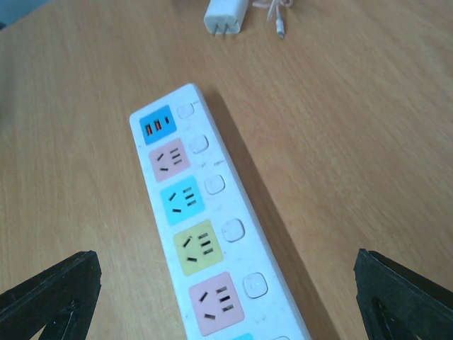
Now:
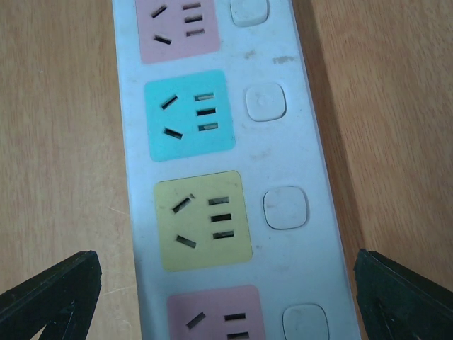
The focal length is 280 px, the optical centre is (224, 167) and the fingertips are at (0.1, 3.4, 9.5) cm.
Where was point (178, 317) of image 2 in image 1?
[195, 297]
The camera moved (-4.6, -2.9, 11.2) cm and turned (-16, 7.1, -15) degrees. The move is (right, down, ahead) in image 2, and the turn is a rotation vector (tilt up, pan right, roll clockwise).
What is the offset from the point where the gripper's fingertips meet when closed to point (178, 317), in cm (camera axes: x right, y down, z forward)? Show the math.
In image 1: (195, 297)
Lens distortion: small
With the camera's turn undone = (195, 297) rotated by (16, -7.1, 15) degrees = (142, 198)
Shift in y = 198 - 317 = -119 px
Pixels from centre = 198 - 167 = 31 px
Depth = (focal length * move down - pixels from centre * move ahead) / shift = (280 * (-2.9) - 31 * 11.2) / (-119) = (-812 - 347.2) / (-119) = -1159.2 / (-119) = 9.7 cm
Right of the camera = (x - centre x) * depth / focal length = (178 - 224) * 9.7 / 280 = -1.6 cm
Down from the camera = (y - centre y) * depth / focal length = (317 - 167) * 9.7 / 280 = 5.2 cm
From the fingertips = (right, down, depth) - fingertips = (-1.6, 5.2, 9.7) - (0.1, 3.4, 9.5) = (-1.7, 1.8, 0.2) cm
Between the fingers? maybe
